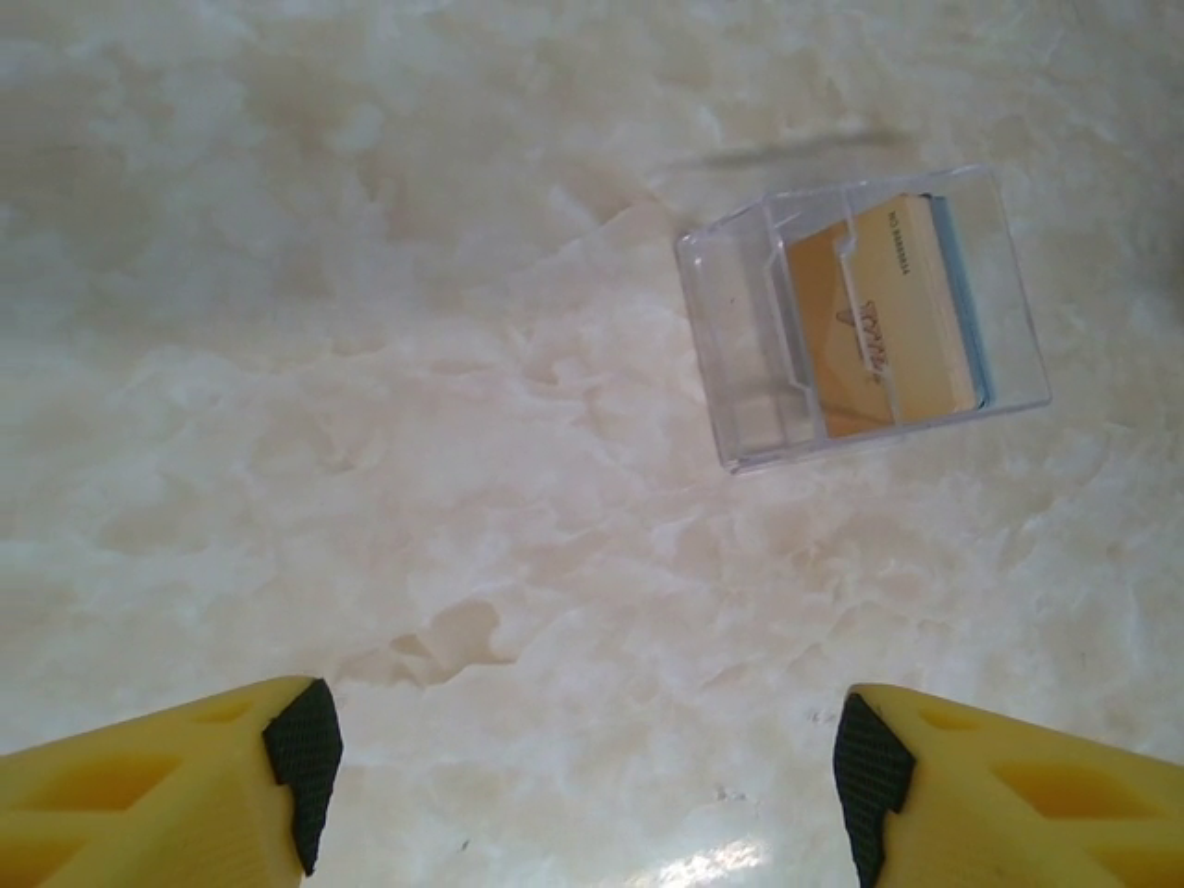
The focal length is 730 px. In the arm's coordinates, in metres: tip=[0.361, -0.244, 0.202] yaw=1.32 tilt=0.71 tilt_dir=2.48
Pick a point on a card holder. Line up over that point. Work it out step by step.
Card holder: at (774, 407)
Spot straight below the gripper: (420, 631)
Offset right in the image ~ 0.151 m
Offset up in the image ~ 0.095 m
Image right, in the arm's axes = (cos(yaw), sin(yaw)) = (cos(1.32), sin(1.32)) = (0.248, 0.969)
Image up, in the arm's axes = (-sin(yaw), cos(yaw)) = (-0.969, 0.248)
Move = offset right * image right + offset up * image up = 0.151 * (0.248, 0.969) + 0.095 * (-0.969, 0.248) = (-0.055, 0.170) m
New position = tip + move = (0.361, -0.244) + (-0.055, 0.170) = (0.306, -0.074) m
Distance to move = sqrt((-0.055)**2 + 0.170**2) = 0.179 m
Lined up before the move (within 0.02 m)? 0.179 >= 0.02, so no
